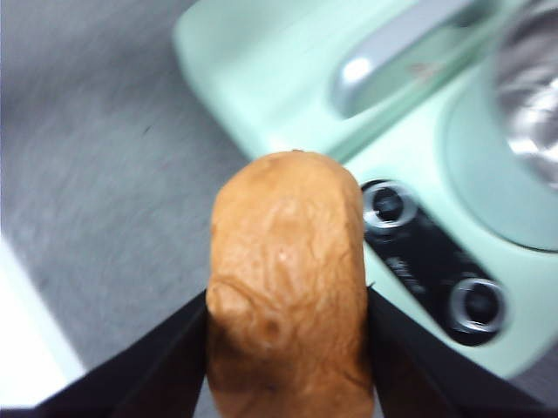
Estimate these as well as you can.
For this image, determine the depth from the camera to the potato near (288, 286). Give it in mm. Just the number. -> 102
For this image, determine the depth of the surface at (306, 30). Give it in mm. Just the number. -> 293
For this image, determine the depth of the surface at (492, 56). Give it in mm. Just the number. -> 218
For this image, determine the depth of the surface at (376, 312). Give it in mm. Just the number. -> 104
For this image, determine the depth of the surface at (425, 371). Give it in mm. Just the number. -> 76
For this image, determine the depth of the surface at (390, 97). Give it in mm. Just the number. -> 275
